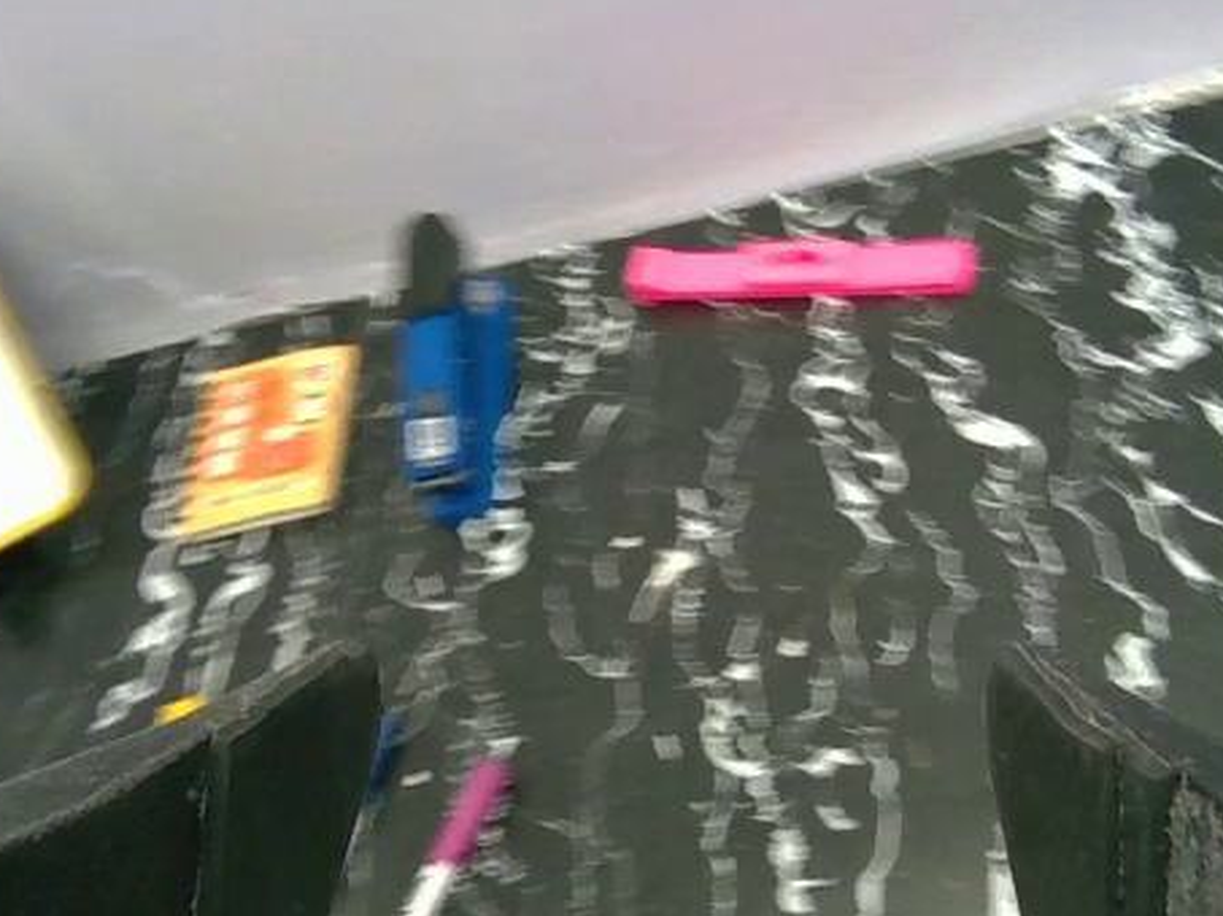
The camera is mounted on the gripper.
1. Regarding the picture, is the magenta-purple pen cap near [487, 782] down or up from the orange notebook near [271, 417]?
Down
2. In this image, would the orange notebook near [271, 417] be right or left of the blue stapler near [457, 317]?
Left
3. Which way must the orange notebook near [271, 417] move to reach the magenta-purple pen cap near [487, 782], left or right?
Right
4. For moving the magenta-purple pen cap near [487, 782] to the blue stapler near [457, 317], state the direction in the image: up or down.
Up
